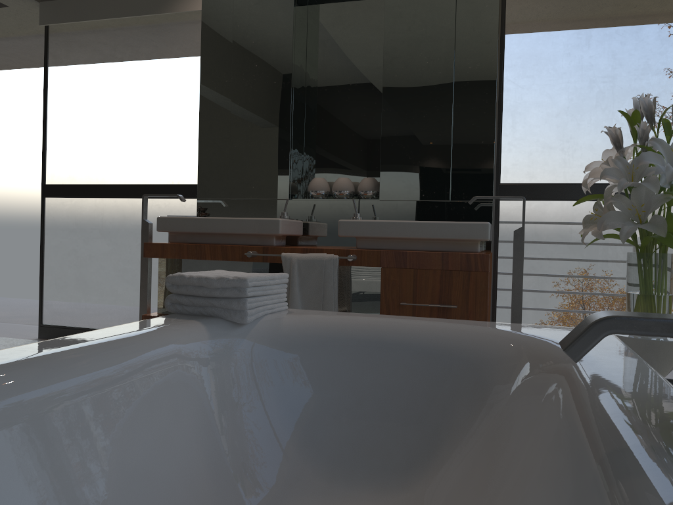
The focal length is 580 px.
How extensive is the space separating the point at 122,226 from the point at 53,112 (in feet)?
5.57

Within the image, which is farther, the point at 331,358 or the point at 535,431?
the point at 331,358

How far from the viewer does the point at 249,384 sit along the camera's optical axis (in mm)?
1718

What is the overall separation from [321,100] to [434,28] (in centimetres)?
82

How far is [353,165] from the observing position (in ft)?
11.7

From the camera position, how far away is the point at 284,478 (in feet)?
5.27

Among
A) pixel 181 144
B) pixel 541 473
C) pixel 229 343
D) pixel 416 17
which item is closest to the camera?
pixel 541 473

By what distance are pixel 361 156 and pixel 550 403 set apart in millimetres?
2482

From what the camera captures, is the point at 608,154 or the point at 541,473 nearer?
the point at 541,473

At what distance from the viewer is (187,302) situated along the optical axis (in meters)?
1.83

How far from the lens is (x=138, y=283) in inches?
245

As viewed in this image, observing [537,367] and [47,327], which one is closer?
[537,367]

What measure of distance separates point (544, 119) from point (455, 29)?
2.55 meters

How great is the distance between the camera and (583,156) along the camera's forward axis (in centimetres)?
539

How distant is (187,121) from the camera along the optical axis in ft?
20.4

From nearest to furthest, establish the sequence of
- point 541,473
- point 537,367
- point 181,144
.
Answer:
point 541,473 < point 537,367 < point 181,144

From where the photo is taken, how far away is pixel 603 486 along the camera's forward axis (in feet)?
2.31

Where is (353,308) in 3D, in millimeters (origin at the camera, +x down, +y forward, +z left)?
(308, 2926, -87)

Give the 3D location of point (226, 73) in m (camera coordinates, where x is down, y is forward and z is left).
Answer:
(-1.06, 3.58, 0.68)

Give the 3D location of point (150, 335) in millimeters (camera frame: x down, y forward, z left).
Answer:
(229, 1500, 478)

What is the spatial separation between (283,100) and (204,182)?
71cm

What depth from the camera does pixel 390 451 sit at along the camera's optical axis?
5.48ft

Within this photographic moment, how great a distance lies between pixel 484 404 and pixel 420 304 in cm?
121
